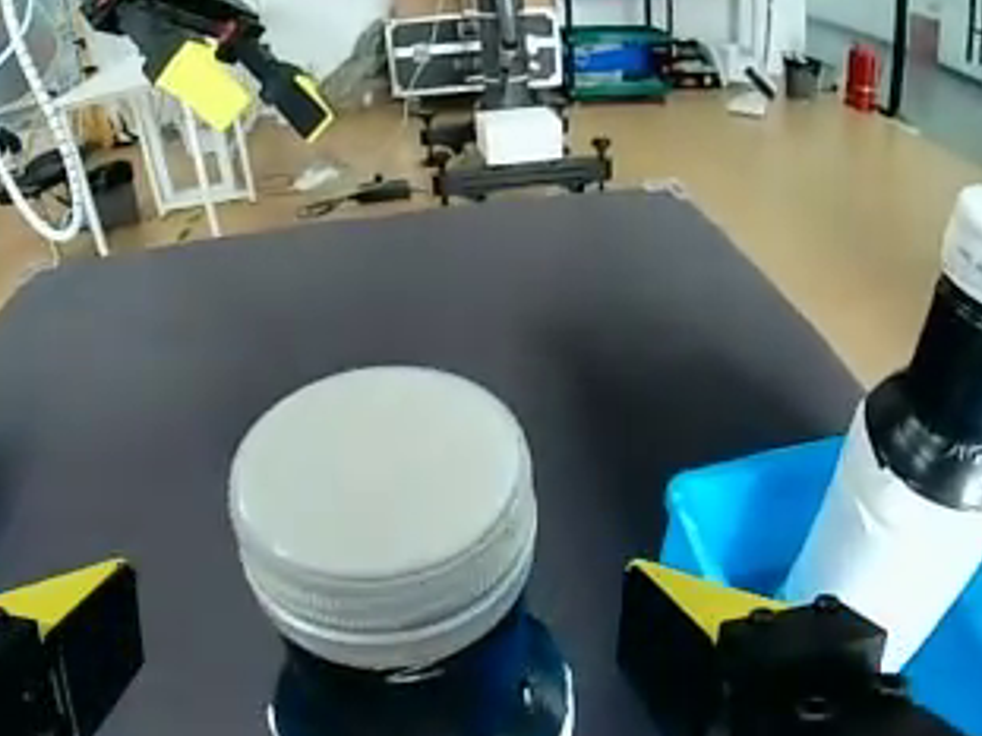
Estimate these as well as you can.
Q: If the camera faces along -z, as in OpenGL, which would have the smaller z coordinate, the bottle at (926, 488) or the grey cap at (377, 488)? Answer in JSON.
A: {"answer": "the bottle"}
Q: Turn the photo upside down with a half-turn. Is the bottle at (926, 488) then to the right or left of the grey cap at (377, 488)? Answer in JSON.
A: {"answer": "left"}
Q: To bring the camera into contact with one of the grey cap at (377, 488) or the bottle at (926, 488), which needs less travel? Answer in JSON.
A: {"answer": "the grey cap"}
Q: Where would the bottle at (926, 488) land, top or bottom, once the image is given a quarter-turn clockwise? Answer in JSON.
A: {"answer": "bottom"}
